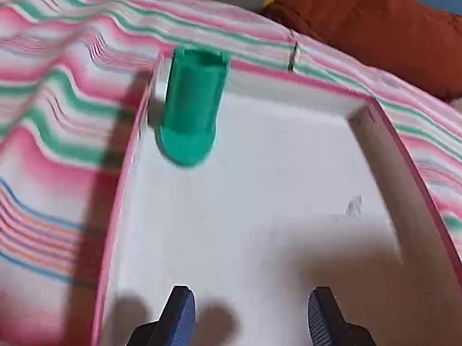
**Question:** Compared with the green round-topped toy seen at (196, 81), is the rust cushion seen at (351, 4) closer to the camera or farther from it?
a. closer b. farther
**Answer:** b

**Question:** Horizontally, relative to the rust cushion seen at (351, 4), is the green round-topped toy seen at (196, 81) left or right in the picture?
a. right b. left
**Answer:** b

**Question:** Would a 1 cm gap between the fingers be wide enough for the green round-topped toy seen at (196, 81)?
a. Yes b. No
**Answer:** b

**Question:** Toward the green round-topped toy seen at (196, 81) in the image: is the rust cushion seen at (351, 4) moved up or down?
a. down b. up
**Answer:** a

